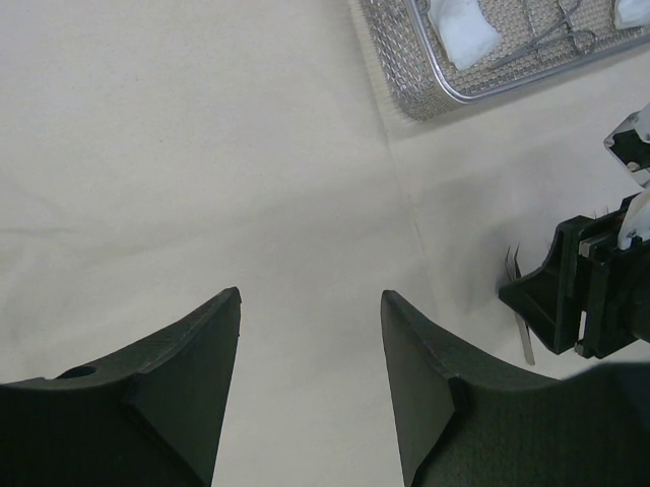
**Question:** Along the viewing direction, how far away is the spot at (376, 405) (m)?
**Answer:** Close to 0.329 meters.

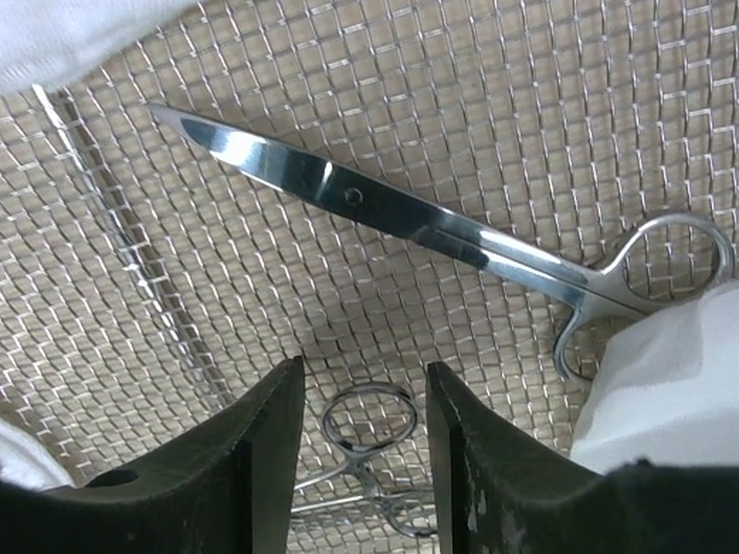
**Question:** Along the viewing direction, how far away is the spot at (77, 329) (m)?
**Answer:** Close to 0.154 meters.

